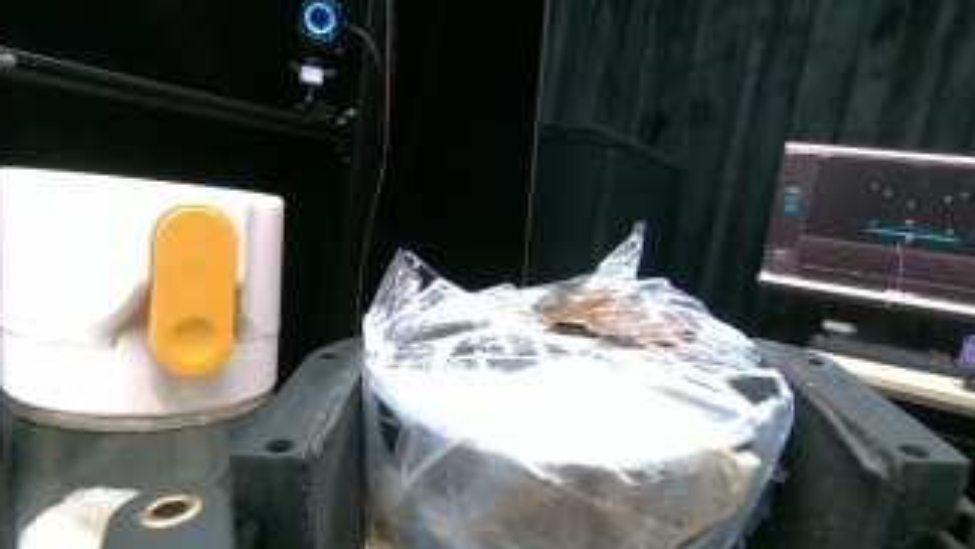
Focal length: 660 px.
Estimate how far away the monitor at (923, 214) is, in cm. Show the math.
Real span ≈ 34.7 cm
Edge pixels: (916, 307), (929, 154)
Span in the image = √((929 − 916)² + (307 − 154)²) = 154 px
Distance from the camera = focal length × real span / span in the image = 660 × 34.7 / 154 = 148.7 cm
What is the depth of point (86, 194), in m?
0.12
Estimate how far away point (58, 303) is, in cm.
12.9
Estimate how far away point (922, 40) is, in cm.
166.7
